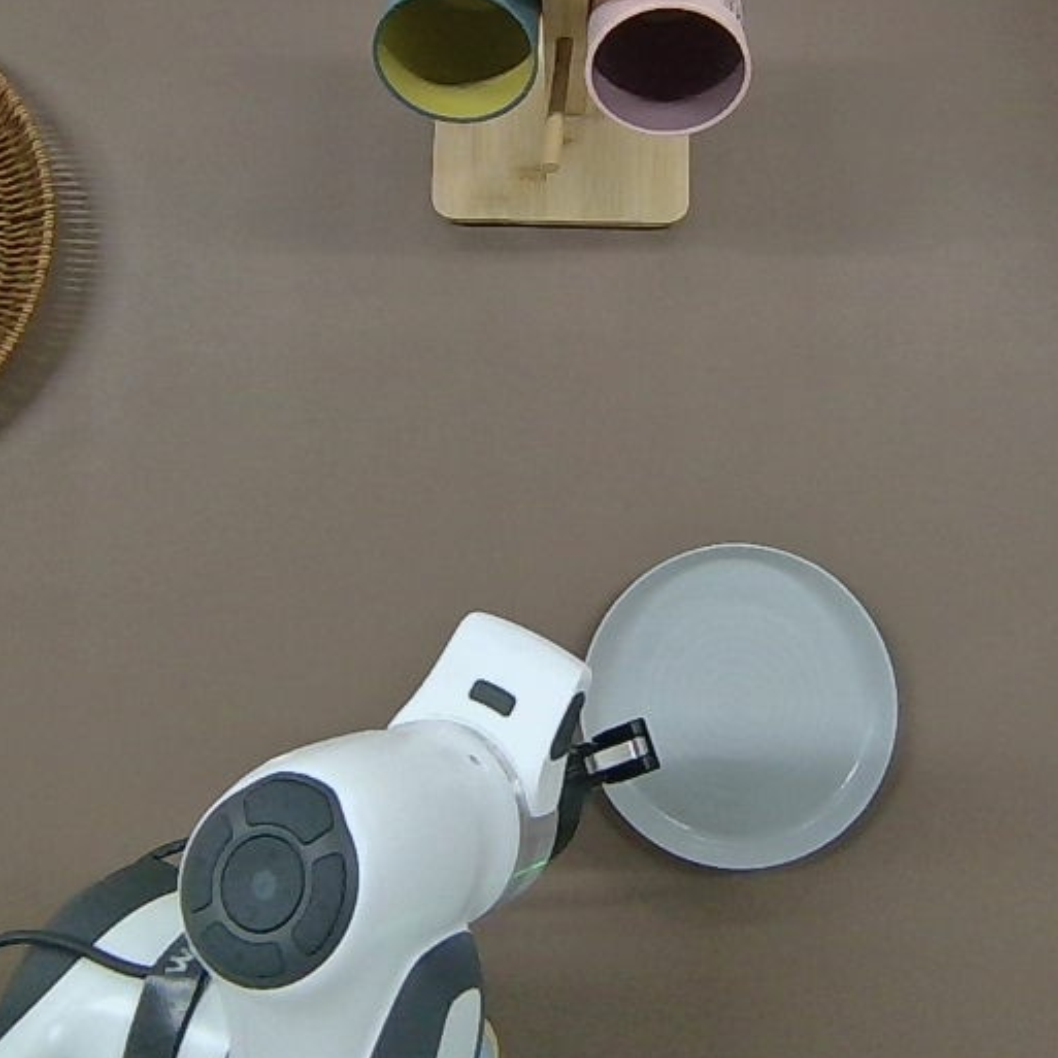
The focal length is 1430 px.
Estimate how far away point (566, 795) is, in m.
0.68
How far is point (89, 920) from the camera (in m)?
0.56
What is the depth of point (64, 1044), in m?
0.53
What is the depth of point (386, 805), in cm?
51.4
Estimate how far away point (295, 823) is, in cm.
49.7
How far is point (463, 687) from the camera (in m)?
0.64
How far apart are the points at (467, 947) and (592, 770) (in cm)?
16.1
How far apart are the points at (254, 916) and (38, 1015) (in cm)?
11.9
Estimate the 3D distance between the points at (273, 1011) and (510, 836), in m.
0.13
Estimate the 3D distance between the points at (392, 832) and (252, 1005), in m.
0.07
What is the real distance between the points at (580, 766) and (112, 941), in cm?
23.0
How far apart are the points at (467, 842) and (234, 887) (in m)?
0.09
